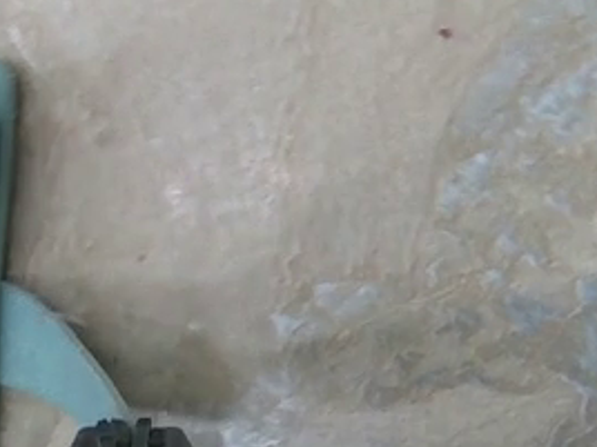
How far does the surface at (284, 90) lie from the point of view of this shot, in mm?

Approximately 162 mm.

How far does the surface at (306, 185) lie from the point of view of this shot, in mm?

Approximately 163 mm.

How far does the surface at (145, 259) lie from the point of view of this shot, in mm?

Approximately 174 mm.

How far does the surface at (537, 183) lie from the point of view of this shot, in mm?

Approximately 152 mm.

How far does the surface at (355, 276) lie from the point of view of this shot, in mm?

Approximately 163 mm.

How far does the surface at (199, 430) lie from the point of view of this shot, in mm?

Approximately 176 mm.

